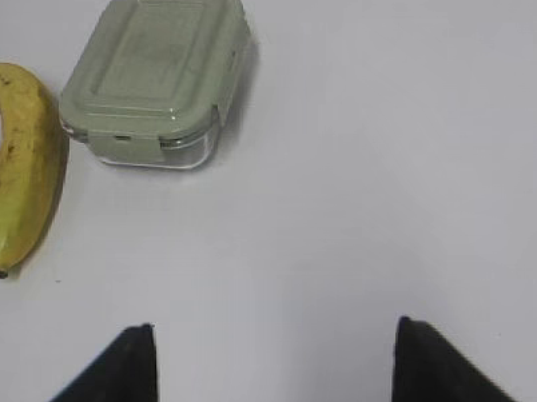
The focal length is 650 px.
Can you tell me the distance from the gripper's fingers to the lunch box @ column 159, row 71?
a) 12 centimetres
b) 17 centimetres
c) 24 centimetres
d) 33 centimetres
d) 33 centimetres
